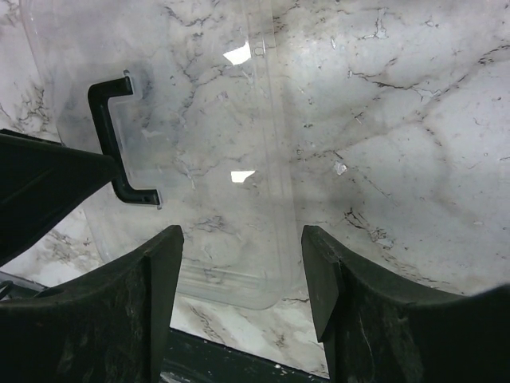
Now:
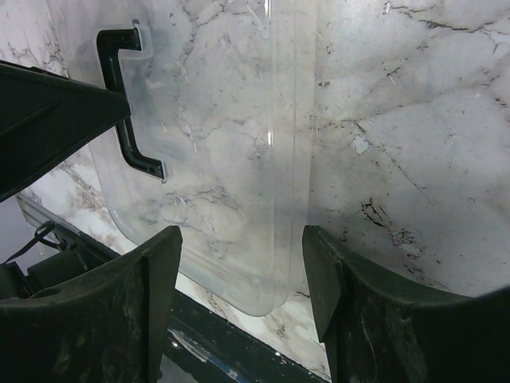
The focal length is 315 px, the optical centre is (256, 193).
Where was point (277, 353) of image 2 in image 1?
[277, 365]
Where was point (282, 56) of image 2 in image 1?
[273, 107]
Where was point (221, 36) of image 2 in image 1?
[220, 93]
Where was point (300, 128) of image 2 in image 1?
[289, 159]
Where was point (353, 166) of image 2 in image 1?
[335, 184]
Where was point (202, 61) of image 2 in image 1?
[201, 113]
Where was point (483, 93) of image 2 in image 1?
[419, 126]
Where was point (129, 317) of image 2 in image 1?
on the gripper
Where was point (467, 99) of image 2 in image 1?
[409, 130]
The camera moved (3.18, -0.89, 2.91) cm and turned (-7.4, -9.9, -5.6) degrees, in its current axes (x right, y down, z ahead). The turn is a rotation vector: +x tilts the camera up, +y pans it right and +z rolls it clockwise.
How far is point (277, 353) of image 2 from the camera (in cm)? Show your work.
In image 1: (277, 365)
Lens distortion: small
Corrected for the turn = (277, 365) rotated by (7.4, 9.9, 5.6) degrees = (315, 322)
Parallax in x = 315 - 277 = 38 px
Pixels from centre = 315 - 256 = 59 px
Depth = (focal length · move right - pixels from centre · move ahead) / parallax = (315 · 3.18 - 59 · 2.91) / 38 = (1001.7 - 171.69) / 38 = 830.01 / 38 = 21.8 cm
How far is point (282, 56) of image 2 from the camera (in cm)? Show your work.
In image 1: (273, 107)
Lens distortion: small
Corrected for the turn = (273, 107) rotated by (7.4, 9.9, 5.6) degrees = (342, 63)
Parallax in x = 342 - 282 = 60 px
Pixels from centre = 342 - 256 = 86 px
Depth = (focal length · move right - pixels from centre · move ahead) / parallax = (315 · 3.18 - 86 · 2.91) / 60 = (1001.7 - 250.26) / 60 = 751.44 / 60 = 12.5 cm
